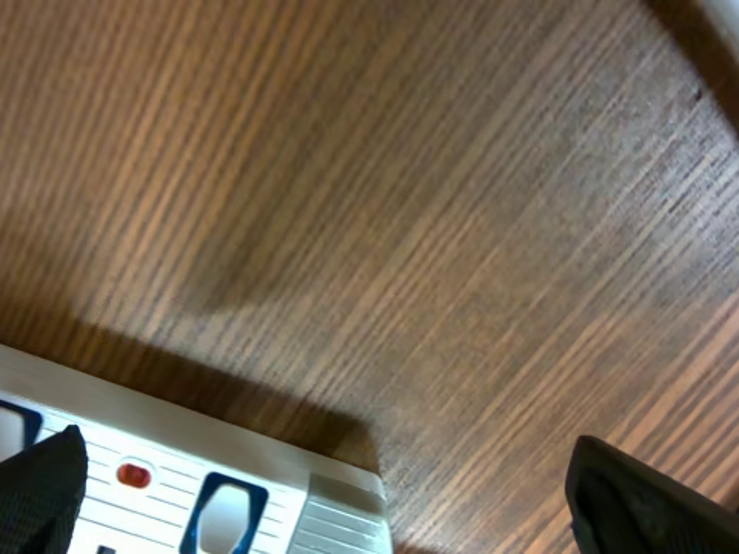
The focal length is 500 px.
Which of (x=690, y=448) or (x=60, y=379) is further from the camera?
(x=690, y=448)

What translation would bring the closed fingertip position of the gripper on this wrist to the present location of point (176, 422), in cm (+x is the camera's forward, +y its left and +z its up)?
(2.6, 4.0, -0.2)

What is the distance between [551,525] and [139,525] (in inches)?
4.42

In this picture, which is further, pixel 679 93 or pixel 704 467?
pixel 704 467

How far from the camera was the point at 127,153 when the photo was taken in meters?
0.11

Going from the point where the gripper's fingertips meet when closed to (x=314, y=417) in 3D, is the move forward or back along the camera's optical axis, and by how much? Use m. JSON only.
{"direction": "forward", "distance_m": 0.037}

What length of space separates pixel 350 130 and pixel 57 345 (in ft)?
0.30

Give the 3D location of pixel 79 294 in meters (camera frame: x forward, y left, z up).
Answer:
(0.117, 0.071, -0.004)

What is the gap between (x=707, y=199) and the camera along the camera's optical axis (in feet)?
0.40

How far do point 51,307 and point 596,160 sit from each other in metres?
0.14

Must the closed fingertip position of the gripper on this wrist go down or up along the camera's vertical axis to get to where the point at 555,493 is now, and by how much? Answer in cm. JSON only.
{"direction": "down", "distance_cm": 2.6}

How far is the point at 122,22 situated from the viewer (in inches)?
3.98

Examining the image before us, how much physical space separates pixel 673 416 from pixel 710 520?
8.3cm

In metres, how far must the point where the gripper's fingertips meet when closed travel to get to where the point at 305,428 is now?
0.04

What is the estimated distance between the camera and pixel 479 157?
0.12 m

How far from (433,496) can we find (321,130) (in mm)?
103

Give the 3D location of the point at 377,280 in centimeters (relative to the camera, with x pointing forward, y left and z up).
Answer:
(12.2, -0.2, -0.1)

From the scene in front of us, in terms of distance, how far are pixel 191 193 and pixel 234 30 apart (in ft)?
0.12

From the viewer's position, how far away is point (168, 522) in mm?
112

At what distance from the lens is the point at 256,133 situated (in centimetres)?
11.0

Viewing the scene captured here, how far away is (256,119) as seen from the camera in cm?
10.9

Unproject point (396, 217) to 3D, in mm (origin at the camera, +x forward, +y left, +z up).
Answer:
(118, -6, 14)

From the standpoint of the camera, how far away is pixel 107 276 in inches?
4.58

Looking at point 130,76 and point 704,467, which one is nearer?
point 130,76

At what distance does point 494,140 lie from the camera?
115 millimetres
